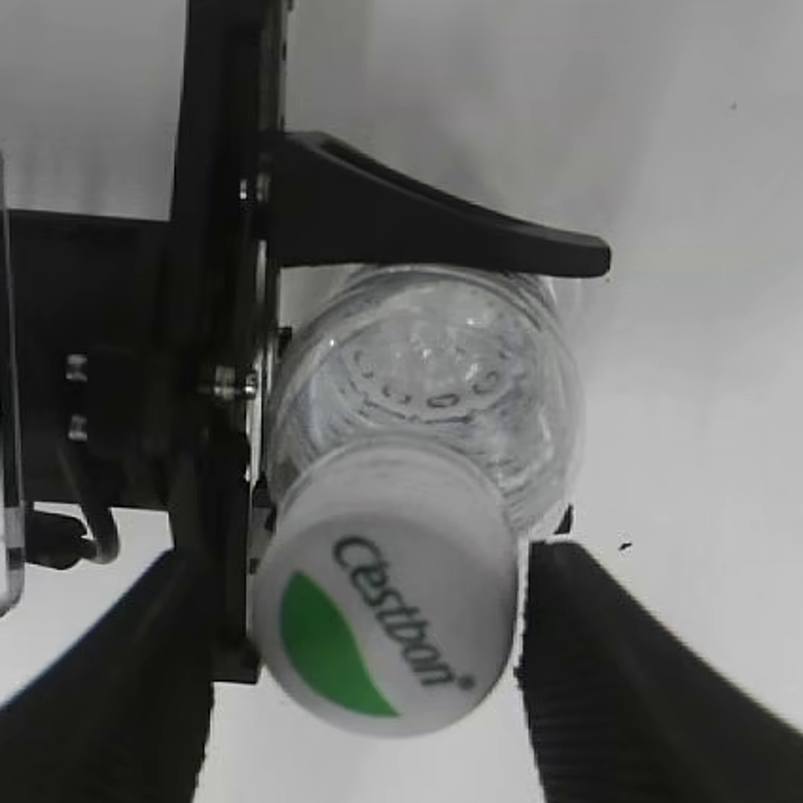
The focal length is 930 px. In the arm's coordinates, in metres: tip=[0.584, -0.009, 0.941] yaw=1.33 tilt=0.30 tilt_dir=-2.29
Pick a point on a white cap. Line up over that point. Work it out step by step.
White cap: pixel (379, 612)
Going straight down, the gripper lands at: (370, 614)
Offset right in the image ≈ 0.004 m
Offset up in the image ≈ 0.007 m
Image right, in the arm's axes = (cos(yaw), sin(yaw)) = (cos(1.33), sin(1.33)) = (0.238, 0.971)
Image up, in the arm's axes = (-sin(yaw), cos(yaw)) = (-0.971, 0.238)
Move = offset right · image right + offset up · image up = 0.004 · (0.238, 0.971) + 0.007 · (-0.971, 0.238) = (-0.006, 0.006) m
Goal = tip + move = (0.584, -0.009) + (-0.006, 0.006) = (0.578, -0.003) m
Length of the move = √((-0.006)² + 0.006²) = 0.008 m
Lined up already (within 0.02 m)? 0.008 < 0.02, so yes
